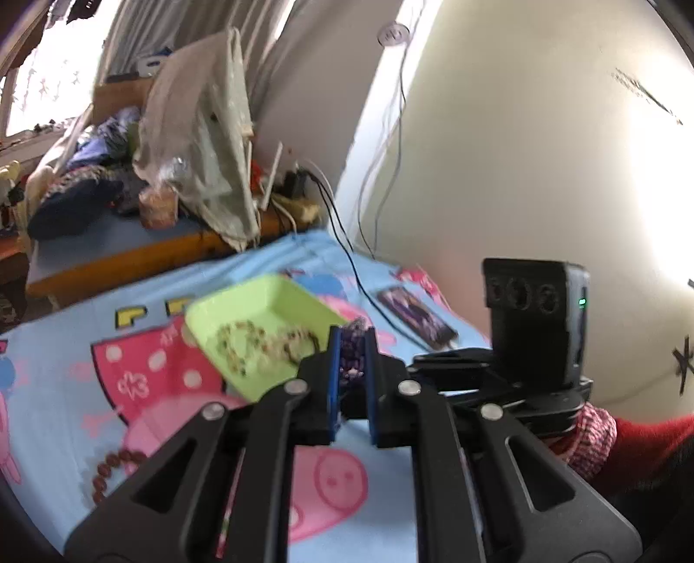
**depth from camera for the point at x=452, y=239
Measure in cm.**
60.8 cm.

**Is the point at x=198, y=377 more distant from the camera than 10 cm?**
Yes.

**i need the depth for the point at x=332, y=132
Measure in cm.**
57.1 cm.

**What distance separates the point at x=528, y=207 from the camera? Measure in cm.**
48.2 cm.

